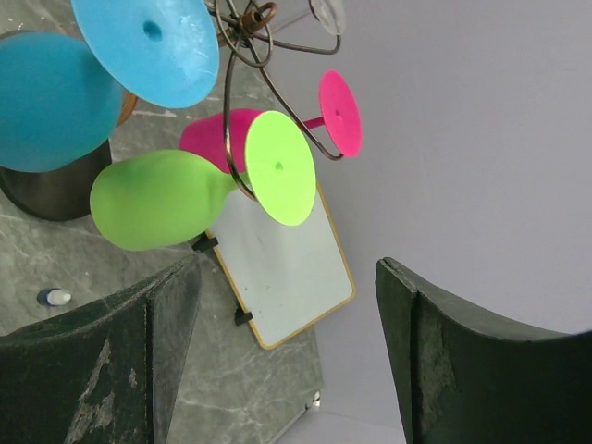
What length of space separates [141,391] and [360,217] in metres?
0.654

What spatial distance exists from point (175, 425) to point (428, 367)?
0.552 metres

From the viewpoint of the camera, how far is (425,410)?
9.2cm

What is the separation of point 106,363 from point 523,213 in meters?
0.621

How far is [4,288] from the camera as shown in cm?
38.0

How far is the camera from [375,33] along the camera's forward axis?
0.661 meters

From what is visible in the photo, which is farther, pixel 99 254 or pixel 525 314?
pixel 525 314

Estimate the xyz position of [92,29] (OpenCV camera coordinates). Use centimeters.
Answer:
(-8.6, -7.8, 14.7)

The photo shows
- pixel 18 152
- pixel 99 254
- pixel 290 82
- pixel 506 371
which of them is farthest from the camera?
pixel 290 82

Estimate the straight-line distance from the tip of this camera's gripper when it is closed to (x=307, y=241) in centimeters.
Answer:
50.5

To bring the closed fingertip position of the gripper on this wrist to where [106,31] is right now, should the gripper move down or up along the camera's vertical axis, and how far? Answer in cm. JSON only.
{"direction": "up", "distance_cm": 9.6}

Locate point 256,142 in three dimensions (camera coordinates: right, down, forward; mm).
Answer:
(-28, -45, 216)

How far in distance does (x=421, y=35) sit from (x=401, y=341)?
2.097 ft

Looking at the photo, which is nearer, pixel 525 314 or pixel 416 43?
pixel 525 314

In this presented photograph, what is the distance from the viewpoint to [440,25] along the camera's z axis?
59.7 centimetres

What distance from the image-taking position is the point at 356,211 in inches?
28.79

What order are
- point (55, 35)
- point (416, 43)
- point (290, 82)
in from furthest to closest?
point (290, 82) > point (416, 43) > point (55, 35)

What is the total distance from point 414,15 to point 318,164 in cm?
31.9

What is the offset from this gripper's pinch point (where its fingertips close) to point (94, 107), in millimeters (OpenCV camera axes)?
(-124, -85, 70)

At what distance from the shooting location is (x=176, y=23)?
0.583ft

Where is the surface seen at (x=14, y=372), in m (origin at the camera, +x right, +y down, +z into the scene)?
(-0.044, 0.023, 0.055)

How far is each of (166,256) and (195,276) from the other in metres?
0.429

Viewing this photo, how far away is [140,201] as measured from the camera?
264 millimetres

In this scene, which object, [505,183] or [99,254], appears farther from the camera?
[505,183]

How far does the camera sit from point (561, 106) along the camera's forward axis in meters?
0.520

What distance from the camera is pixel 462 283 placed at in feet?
2.060

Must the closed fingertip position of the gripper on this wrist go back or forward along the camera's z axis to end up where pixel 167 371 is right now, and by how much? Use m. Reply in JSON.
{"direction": "back", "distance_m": 0.037}
